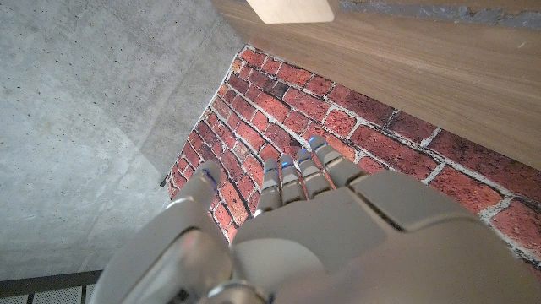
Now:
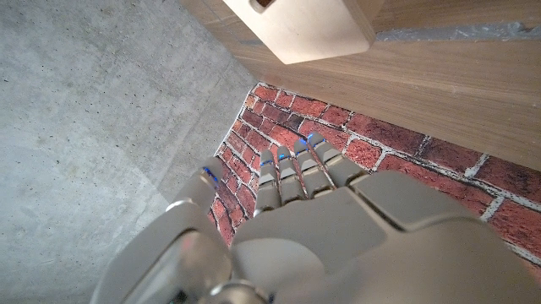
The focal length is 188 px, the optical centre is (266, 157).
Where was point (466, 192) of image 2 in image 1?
[418, 159]
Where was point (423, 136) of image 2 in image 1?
[392, 109]
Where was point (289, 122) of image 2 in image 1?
[275, 90]
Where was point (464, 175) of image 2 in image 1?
[420, 145]
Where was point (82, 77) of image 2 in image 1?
[48, 21]
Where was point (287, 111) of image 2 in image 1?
[274, 79]
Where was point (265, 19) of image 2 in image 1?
out of view
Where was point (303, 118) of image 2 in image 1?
[289, 86]
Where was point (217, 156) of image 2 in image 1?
[202, 121]
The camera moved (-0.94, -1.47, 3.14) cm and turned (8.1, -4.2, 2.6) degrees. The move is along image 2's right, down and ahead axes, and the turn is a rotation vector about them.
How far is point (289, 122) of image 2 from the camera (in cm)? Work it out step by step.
Match in image 1: (275, 90)
Lens distortion: small, but non-square pixels can throw off triangulation
Estimated depth ≈ 74.1 cm
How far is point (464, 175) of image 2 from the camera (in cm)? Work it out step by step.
Match in image 1: (420, 145)
Lens distortion: small
Corrected for the turn = (420, 145) rotated by (-8.1, 4.2, -2.6) degrees = (444, 164)
Disparity in x = 444 - 464 = -20 px
Pixels from centre = 444 - 266 = 178 px
Depth = (focal length × move right - pixels from centre × move ahead) / disparity = (188 × (-0.94) - 178 × 3.14) / (-20) = (-176.72 - 558.92) / (-20) = -735.64 / (-20) = 36.8 cm
